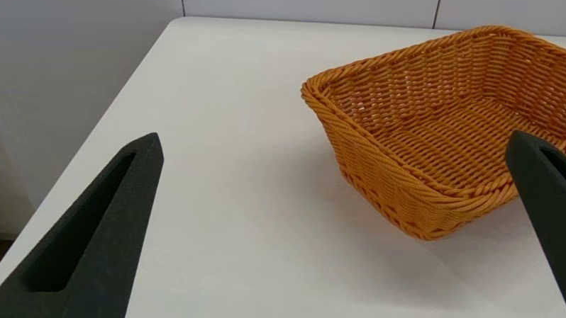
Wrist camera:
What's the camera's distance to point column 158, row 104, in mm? 517 mm.
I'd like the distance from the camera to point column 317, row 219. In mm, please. 389 mm.
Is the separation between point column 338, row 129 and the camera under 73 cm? Yep.
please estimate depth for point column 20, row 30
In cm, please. 76.2 cm.
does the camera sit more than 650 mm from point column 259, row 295 Nope.
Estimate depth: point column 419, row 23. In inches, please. 27.0 in.
